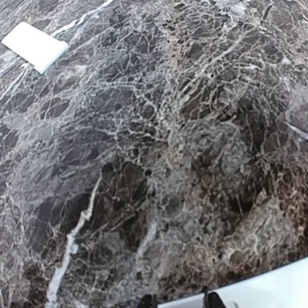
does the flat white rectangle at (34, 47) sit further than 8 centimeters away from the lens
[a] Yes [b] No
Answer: [a] Yes
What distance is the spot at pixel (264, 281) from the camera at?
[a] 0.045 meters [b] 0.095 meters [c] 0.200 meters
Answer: [b] 0.095 meters
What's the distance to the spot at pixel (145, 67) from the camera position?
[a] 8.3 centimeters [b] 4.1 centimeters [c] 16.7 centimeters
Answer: [c] 16.7 centimeters
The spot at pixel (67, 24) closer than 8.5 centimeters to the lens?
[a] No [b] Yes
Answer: [a] No
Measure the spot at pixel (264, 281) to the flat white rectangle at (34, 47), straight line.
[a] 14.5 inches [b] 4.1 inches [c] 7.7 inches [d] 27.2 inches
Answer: [c] 7.7 inches
